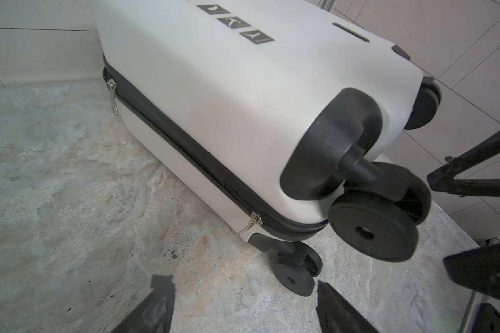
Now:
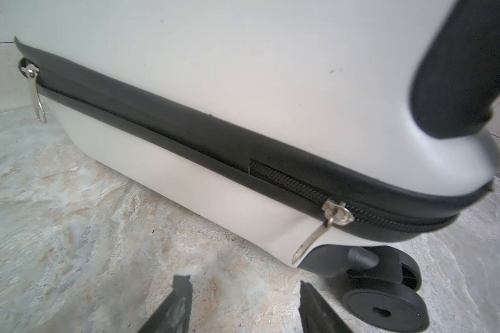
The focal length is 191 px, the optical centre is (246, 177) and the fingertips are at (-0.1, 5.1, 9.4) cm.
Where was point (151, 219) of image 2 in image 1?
[171, 190]
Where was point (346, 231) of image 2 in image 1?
[263, 228]
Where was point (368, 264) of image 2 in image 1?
[288, 251]
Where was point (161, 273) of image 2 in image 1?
[174, 225]
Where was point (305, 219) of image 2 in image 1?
[247, 217]
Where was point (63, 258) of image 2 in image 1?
[118, 203]
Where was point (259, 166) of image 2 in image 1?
[227, 185]
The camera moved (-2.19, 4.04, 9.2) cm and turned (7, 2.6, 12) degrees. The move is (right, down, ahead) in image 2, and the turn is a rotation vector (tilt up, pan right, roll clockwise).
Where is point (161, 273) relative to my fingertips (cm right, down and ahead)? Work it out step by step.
Match in image 1: (174, 225)
Lens distortion: small
Corrected for the turn = (174, 225) rotated by (-7, -2.6, -12) degrees = (175, 268)
Disparity in x = 175 − 161 = 14 px
Pixels from centre = 175 − 246 = -71 px
Depth = (focal length × move right − pixels from centre × move ahead) / disparity = (191 × (-2.19) − (-71) × 9.2) / 14 = (-418.29 − (-653.2)) / 14 = 234.91 / 14 = 16.8 cm
Right of the camera ≈ -7.5 cm
Down from the camera ≈ 7.9 cm
Offset = (right, down, depth) − fingertips = (-7.5, 7.9, 16.8) − (-0.1, 5.1, 9.4) = (-7.4, 2.8, 7.4) cm
If I closed now, would that point be between the fingertips? no
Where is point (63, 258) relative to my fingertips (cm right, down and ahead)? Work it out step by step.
Match in image 1: (118, 203)
Lens distortion: small
Corrected for the turn = (118, 203) rotated by (-7, -2.6, -12) degrees = (112, 257)
Disparity in x = 112 − 63 = 49 px
Pixels from centre = 112 − 246 = -134 px
Depth = (focal length × move right − pixels from centre × move ahead) / disparity = (191 × (-2.19) − (-134) × 9.2) / 49 = (-418.29 − (-1232.8)) / 49 = 814.51 / 49 = 16.6 cm
Right of the camera ≈ -16.0 cm
Down from the camera ≈ 6.5 cm
Offset = (right, down, depth) − fingertips = (-16.0, 6.5, 16.6) − (-0.1, 5.1, 9.4) = (-15.9, 1.4, 7.2) cm
If I closed now, would that point be between the fingertips? no
